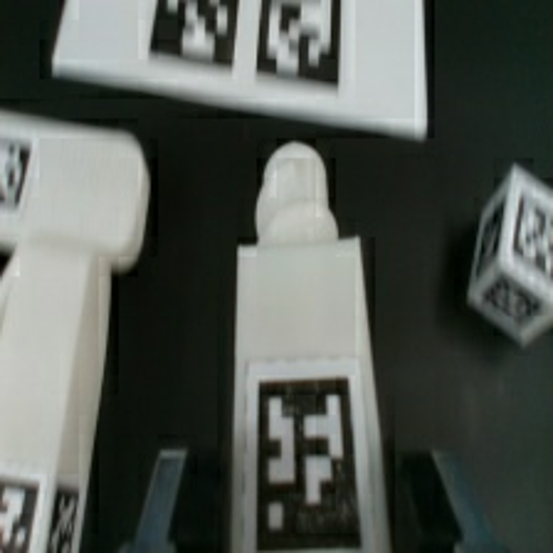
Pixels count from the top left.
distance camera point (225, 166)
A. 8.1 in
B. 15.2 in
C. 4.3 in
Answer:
A.
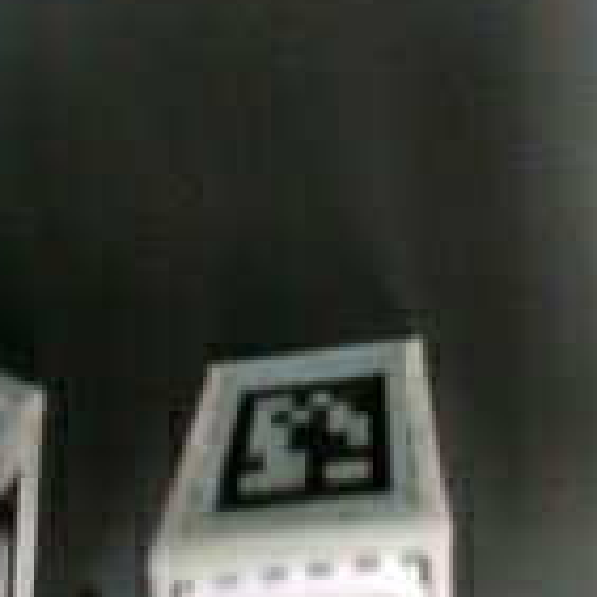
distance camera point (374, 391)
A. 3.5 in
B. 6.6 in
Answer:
A.
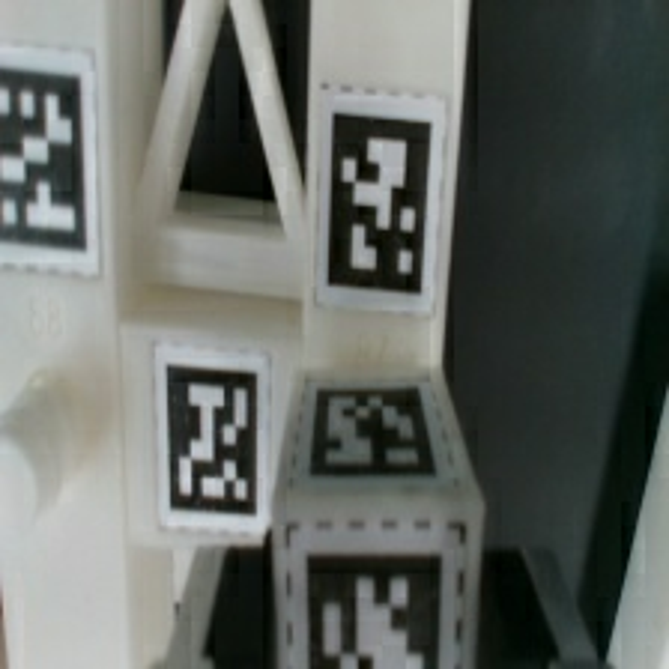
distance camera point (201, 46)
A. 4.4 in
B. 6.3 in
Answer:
A.
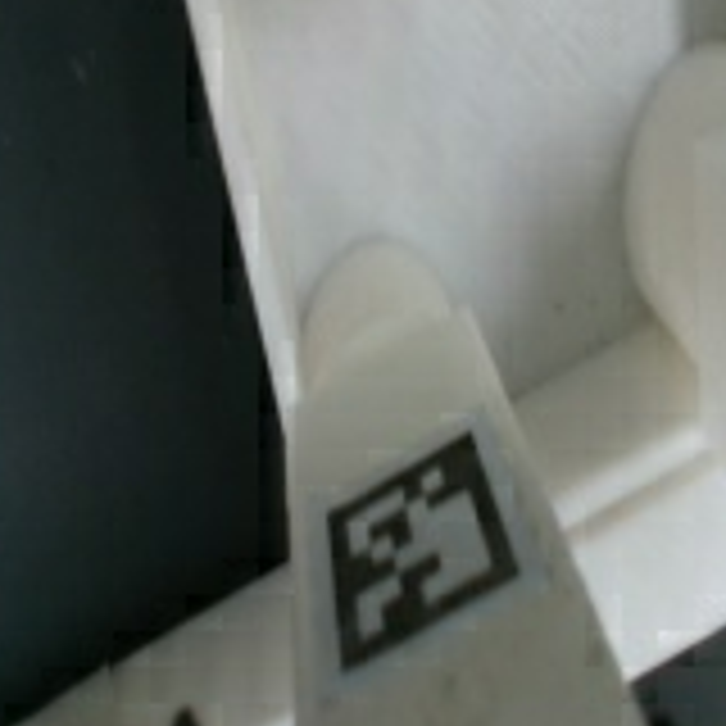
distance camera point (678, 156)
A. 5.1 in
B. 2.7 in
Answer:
A.
